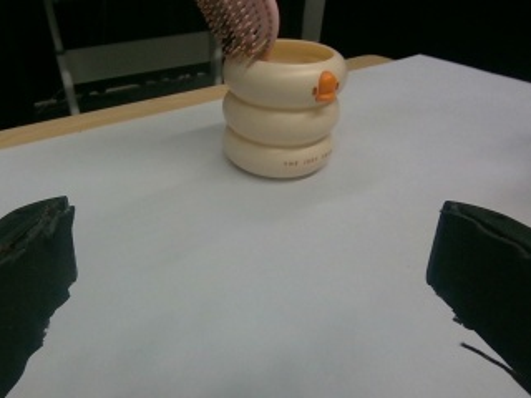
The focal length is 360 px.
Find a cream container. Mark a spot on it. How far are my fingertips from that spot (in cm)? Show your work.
Where the fingertips would meet: at (249, 205), depth ≈ 11.2 cm
Cream container: at (279, 103), depth ≈ 27.4 cm
Forward = object depth - fingertip depth = 27.4 - 11.2 = 16.2 cm
Right of the fingertips ≈ 3.7 cm
Down from the fingertips ≈ -7.5 cm
Distance = sqrt(forward^2 + right^2 + down^2) = sqrt(16.2^2 + 3.7^2 + (-7.5)^2) = 18.2 cm
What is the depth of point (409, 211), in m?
0.285
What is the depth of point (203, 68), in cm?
191.5
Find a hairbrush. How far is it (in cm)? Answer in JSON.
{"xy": [243, 20], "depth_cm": 26.0}
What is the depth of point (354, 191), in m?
0.308
